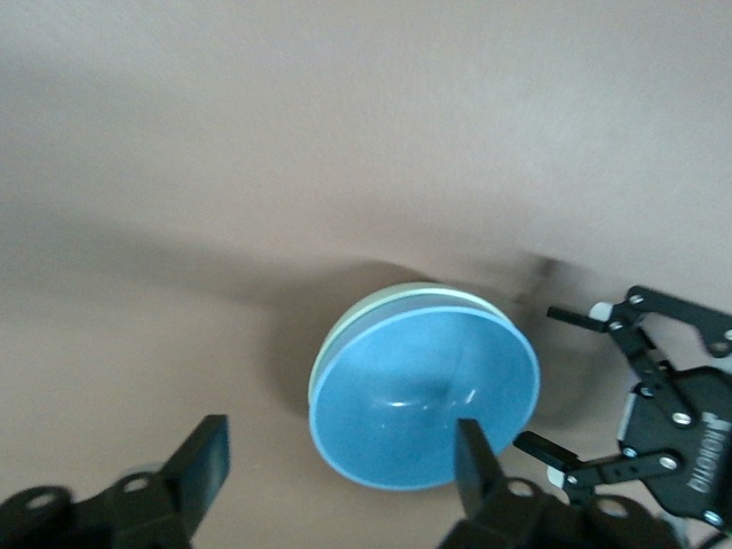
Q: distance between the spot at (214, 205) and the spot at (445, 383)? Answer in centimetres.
about 19.1 centimetres

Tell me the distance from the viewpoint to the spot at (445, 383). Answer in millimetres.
about 306 millimetres

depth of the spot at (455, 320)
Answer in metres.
about 0.289 metres

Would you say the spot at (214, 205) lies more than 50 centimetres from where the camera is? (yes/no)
no

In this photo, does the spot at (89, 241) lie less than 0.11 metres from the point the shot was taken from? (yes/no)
no

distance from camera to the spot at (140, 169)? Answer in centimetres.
about 25.2 centimetres

